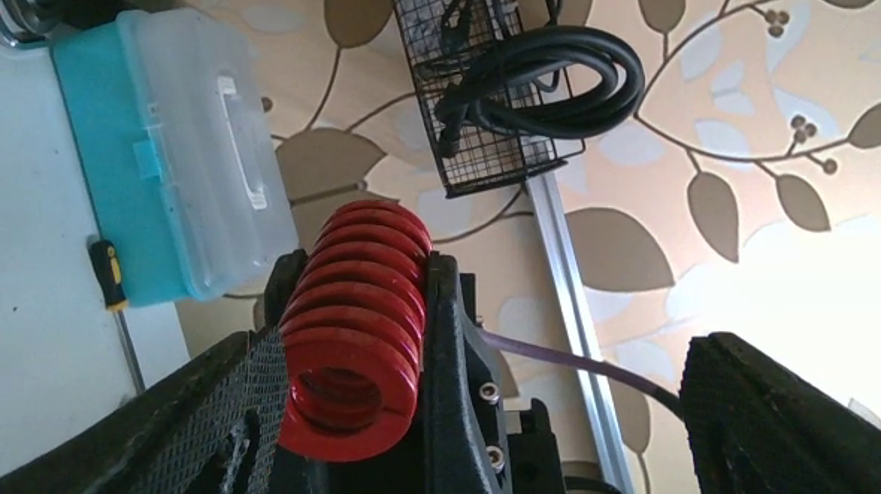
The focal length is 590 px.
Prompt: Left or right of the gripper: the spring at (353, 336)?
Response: left

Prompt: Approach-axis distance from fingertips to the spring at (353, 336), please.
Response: 0.9 centimetres

